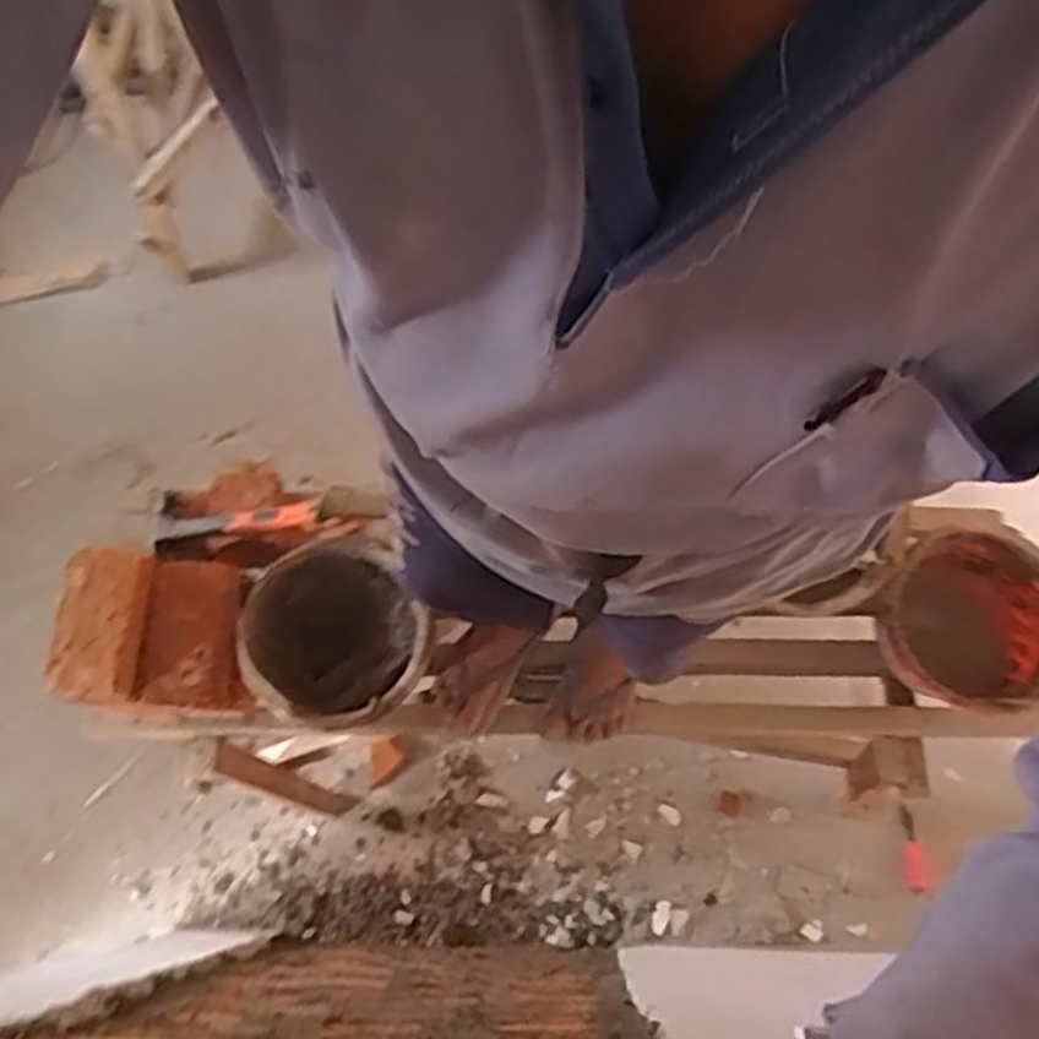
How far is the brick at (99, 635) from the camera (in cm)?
123.1
